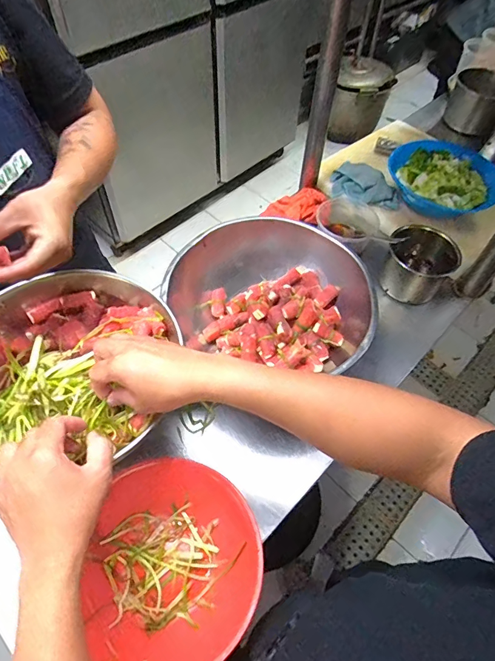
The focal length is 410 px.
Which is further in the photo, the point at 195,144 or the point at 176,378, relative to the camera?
the point at 195,144

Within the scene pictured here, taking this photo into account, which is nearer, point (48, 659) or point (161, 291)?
point (48, 659)

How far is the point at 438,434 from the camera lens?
350mm

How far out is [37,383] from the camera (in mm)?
449

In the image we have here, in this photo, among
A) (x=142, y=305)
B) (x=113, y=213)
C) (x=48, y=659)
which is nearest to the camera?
(x=48, y=659)

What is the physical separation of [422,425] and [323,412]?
0.09 m

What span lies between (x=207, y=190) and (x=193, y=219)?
0.858 feet

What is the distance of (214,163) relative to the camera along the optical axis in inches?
82.30

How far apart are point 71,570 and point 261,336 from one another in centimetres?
39.7

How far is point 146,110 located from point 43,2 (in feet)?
2.14

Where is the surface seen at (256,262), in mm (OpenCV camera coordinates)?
(17, -123, 749)

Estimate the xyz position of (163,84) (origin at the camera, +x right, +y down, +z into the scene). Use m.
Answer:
(-0.360, -1.052, 1.764)

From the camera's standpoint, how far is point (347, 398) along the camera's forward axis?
38.8 cm

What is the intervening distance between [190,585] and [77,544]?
21.0 cm

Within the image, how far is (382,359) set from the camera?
870mm

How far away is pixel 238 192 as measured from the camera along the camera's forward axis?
241.6 cm

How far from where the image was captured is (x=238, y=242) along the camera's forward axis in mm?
739

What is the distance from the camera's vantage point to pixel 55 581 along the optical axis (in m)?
0.32

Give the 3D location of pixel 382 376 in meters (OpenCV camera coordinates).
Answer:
(0.298, 0.103, 0.910)

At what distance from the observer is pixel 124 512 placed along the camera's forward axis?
20.77 inches

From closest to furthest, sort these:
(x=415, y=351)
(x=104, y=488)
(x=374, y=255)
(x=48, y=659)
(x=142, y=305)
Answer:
(x=48, y=659)
(x=104, y=488)
(x=142, y=305)
(x=374, y=255)
(x=415, y=351)

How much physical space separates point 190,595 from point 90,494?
0.22m

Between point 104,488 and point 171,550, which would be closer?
point 104,488
